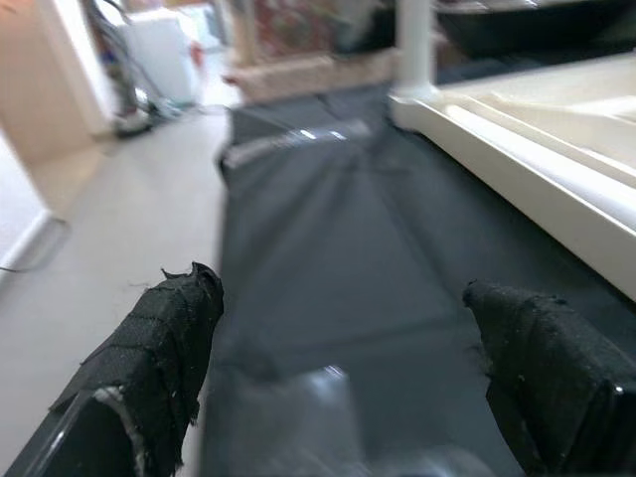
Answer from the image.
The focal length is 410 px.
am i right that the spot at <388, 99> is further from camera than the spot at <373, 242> Yes.
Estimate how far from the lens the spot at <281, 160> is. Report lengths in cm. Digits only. 44.3
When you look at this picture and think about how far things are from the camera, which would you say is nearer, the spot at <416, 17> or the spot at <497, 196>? spot at <497, 196>
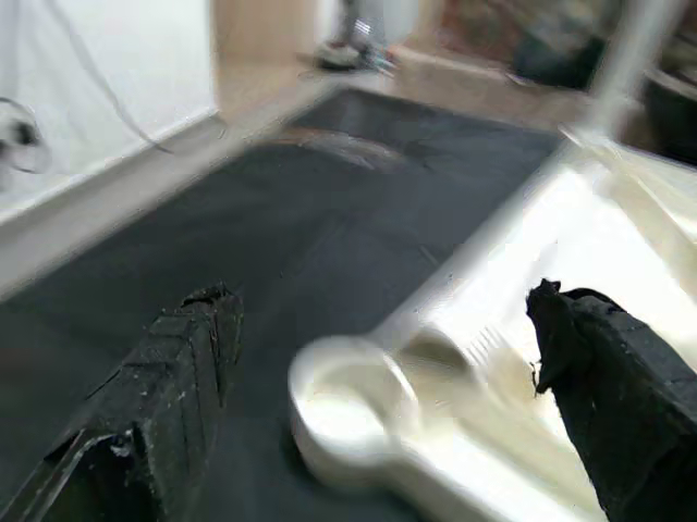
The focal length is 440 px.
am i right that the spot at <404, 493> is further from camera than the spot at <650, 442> Yes.
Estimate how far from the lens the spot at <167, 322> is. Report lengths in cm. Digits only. 8.0
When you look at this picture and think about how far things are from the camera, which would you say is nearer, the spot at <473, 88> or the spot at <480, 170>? spot at <480, 170>
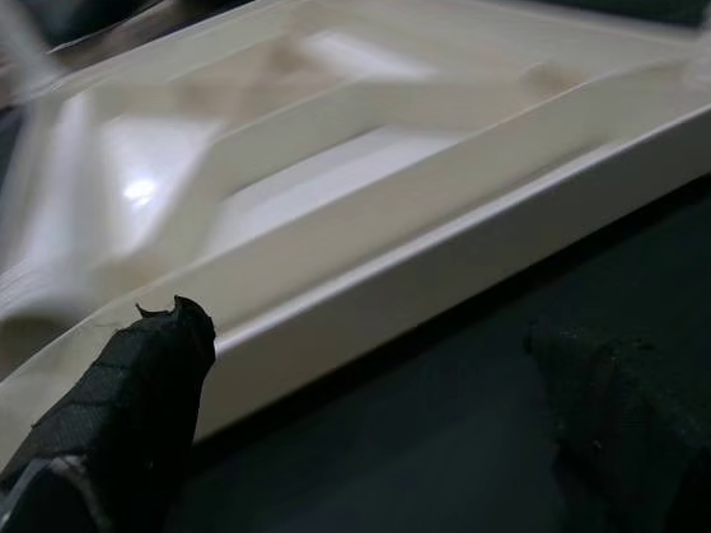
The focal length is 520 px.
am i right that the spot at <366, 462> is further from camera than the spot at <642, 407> Yes.
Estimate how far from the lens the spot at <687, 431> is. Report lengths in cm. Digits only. 6.6
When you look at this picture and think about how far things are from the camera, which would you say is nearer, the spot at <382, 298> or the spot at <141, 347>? spot at <141, 347>
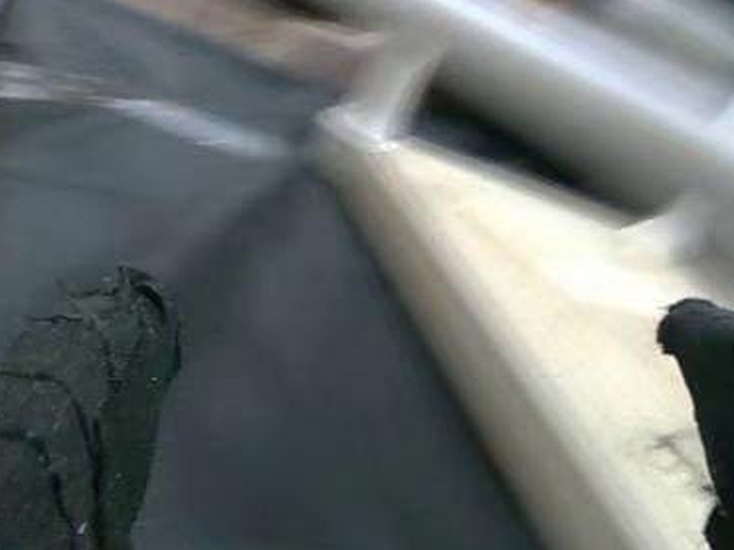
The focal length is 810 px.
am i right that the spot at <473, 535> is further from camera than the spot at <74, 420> Yes.
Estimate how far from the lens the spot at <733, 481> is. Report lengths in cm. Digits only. 9.1
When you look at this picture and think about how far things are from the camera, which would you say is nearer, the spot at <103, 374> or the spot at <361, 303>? spot at <103, 374>
